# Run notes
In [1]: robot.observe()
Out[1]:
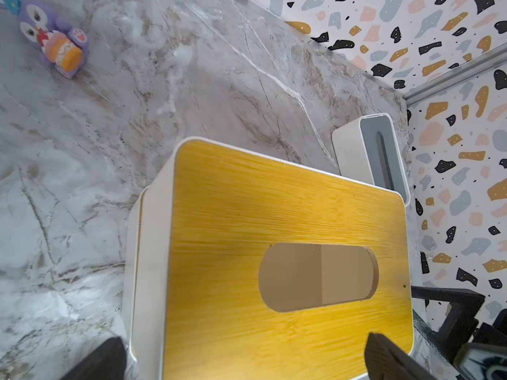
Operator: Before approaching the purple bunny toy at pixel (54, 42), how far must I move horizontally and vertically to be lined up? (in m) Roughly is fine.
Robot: You'd go 0.17 metres left and 0.12 metres up.
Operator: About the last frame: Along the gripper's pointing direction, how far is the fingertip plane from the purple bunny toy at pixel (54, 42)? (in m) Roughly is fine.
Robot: 0.20 metres in the pointing direction.
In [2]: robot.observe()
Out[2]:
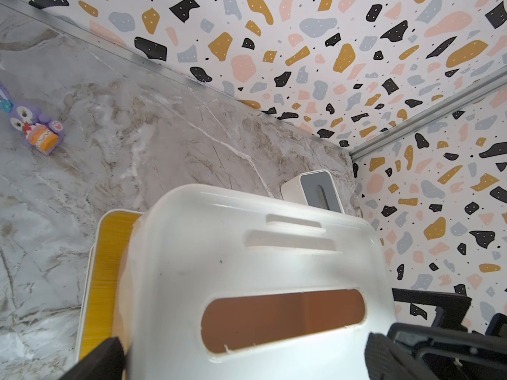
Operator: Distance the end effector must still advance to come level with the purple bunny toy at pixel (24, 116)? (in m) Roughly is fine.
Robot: 0.25 metres in the pointing direction.
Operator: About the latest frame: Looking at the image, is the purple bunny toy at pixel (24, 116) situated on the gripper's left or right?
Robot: Pretty sure it's left.
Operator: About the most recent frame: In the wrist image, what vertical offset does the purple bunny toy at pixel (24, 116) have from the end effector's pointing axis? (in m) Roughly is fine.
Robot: Looks like 0.05 metres up.
